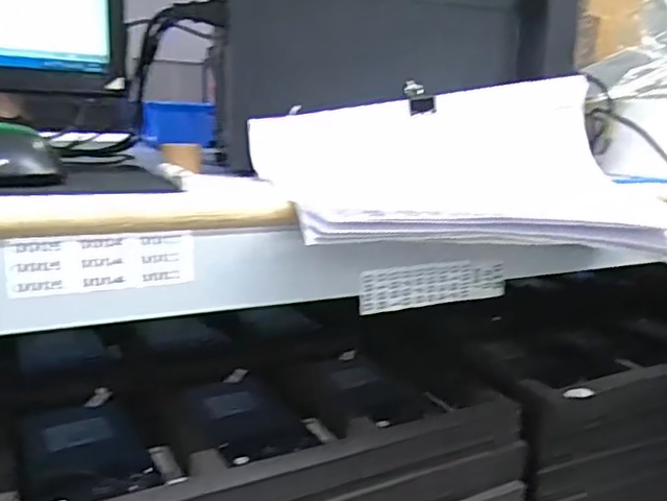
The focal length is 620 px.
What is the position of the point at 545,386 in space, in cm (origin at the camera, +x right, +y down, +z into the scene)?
(18.6, 11.9, 53.4)

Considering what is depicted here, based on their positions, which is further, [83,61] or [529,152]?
[83,61]

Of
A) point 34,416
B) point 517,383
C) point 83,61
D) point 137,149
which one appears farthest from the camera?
point 137,149

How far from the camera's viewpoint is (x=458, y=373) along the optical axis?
0.565m

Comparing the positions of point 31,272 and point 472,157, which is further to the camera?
point 472,157

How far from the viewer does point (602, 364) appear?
59.2 centimetres

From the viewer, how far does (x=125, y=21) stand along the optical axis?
64.4cm

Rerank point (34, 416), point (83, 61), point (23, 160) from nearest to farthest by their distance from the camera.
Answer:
point (23, 160), point (34, 416), point (83, 61)

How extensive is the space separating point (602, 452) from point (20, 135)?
52.3cm

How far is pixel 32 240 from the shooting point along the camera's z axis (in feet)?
1.056

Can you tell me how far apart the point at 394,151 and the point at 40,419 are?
346mm

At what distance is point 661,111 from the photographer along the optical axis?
63.3 centimetres

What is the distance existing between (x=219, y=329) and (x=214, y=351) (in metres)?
0.071

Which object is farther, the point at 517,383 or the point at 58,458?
the point at 517,383

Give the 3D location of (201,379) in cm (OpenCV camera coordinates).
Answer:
(-11.9, 11.7, 56.8)

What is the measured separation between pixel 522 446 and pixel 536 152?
24.8 cm

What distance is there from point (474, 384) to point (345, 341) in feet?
0.529

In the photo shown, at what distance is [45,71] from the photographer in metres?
0.629

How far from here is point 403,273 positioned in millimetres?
431

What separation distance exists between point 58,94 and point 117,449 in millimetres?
391

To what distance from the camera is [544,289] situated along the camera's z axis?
33.30 inches

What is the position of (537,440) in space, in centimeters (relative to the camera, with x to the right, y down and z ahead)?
(17.5, 16.4, 52.4)

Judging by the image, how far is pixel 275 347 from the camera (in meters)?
0.654
